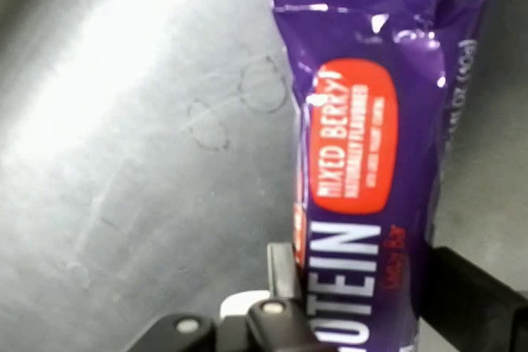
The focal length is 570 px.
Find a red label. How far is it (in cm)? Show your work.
Pixel: (355, 105)
Edges: (352, 59), (352, 213)
Size in the image = 213 - 59 = 154 px
Real size ~ 3.6 cm
Distance from the camera = focal length * real size / size in the image = 570 * 3.6 / 154 = 13.3 cm
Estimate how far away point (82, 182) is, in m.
0.203
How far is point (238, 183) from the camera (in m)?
0.196
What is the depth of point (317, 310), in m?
0.148
